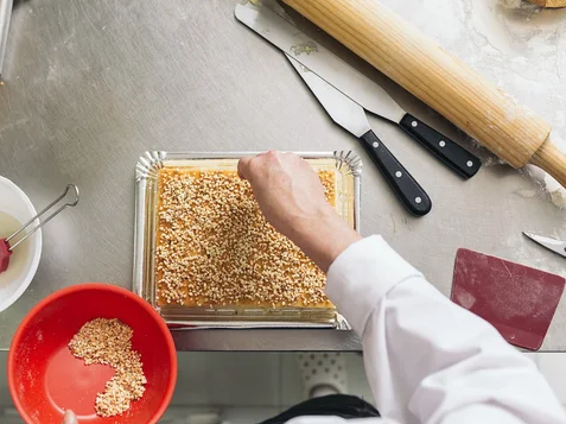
- Need depth of the metal baking tray rim from the camera.
- 1027 mm.
- Camera-to-knife with black handle at pixel [347, 76] range?
- 1055 mm.
- Estimate the distance between the camera and the red plastic scraper.
- 1020 mm.
- From where this photo was taken, how far away is point [456, 289]?
- 1030 mm.
- How far away does point [220, 198] sit from the point where this was shot?
- 1002 mm.
- Find the depth of point [407, 140].
- 1059 mm.
- Tell me the distance between the camera and point [192, 44].
- 1080 mm.
- How far are the red plastic scraper at pixel [507, 296] and the metal baking tray rim at pixel [140, 232] from each other?
- 453 mm.
